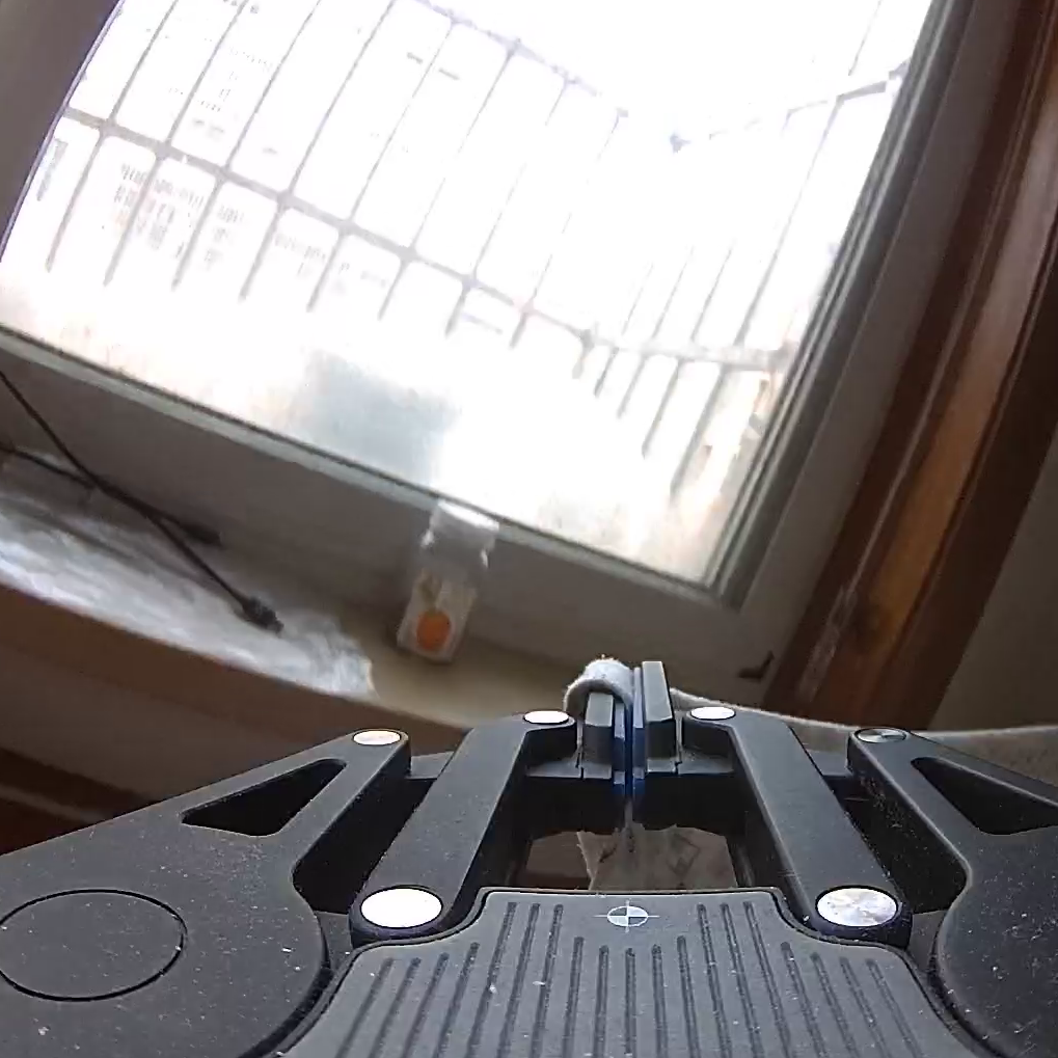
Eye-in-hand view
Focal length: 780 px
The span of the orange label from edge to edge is 3.7 centimeters.
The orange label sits 44.1 centimeters from the camera.
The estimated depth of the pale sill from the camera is 47.8 centimeters.
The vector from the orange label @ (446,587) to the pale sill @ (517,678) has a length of 8.2 centimeters.
